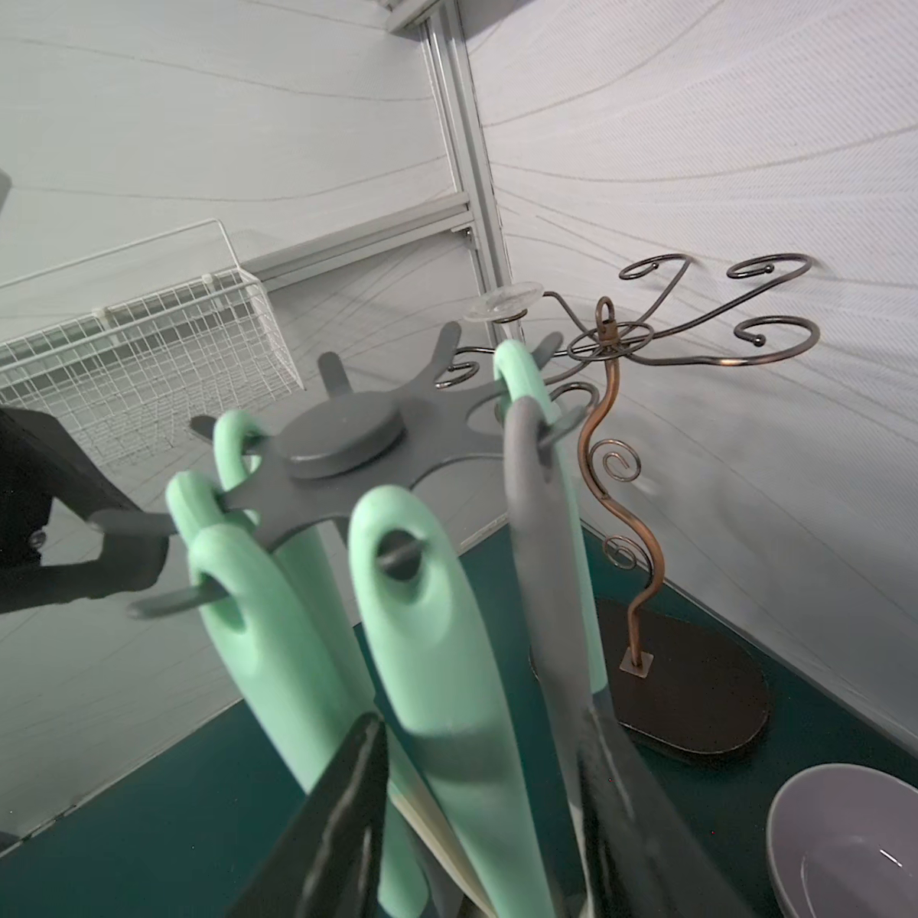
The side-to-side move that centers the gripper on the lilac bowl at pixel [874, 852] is 25.7 centimeters right.
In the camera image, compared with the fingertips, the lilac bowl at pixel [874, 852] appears lower.
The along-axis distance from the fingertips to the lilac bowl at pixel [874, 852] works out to 12.9 centimeters.
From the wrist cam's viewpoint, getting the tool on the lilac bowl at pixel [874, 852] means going down.
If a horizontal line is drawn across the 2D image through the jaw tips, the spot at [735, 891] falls below it.
